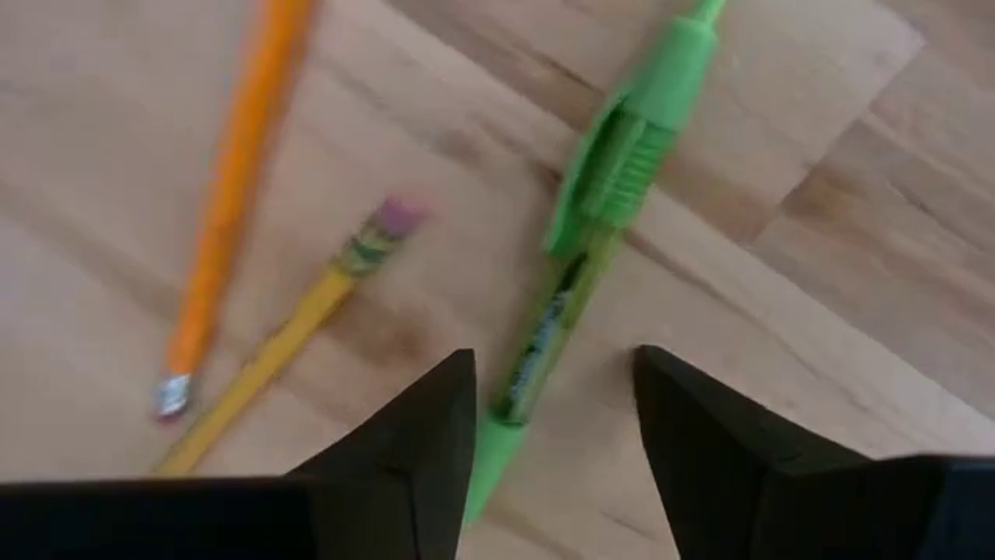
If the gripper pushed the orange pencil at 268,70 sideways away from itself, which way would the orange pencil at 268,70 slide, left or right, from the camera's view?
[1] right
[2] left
2
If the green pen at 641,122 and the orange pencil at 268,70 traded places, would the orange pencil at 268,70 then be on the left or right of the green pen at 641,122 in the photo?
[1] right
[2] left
1
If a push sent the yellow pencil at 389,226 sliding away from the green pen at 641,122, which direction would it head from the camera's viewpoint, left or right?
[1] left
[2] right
1
